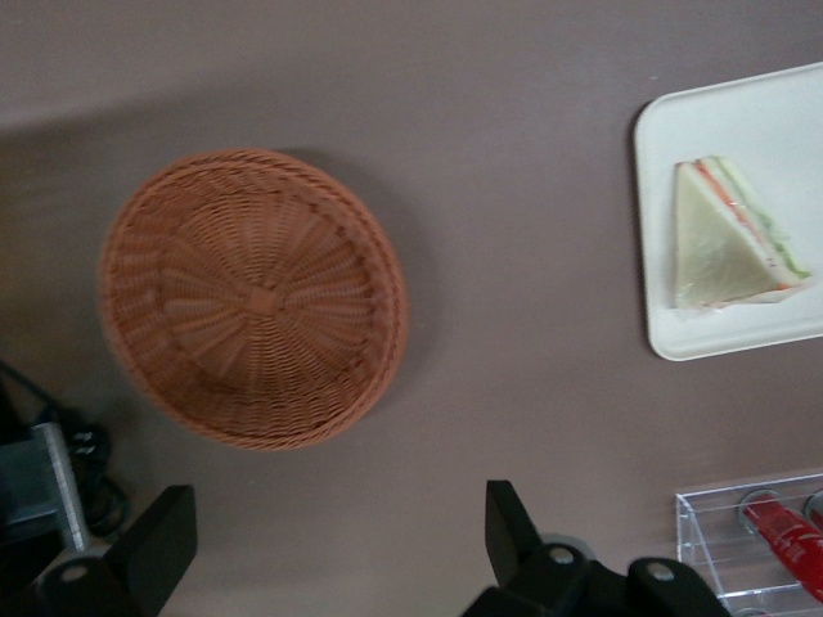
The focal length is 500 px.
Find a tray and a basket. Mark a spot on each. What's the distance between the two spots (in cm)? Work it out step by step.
Tray: at (773, 121), depth ~ 46.3 cm
Basket: at (250, 298), depth ~ 50.4 cm
Difference in the image plane ~ 52.8 cm
Depth difference = 50.4 - 46.3 = 4.1 cm
Distance = sqrt(difference in the image plane**2 + depth difference**2) = sqrt(52.8**2 + 4.1**2) = 53.0 cm
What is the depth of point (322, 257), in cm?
49.1
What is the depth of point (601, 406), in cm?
54.9
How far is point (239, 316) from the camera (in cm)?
51.1
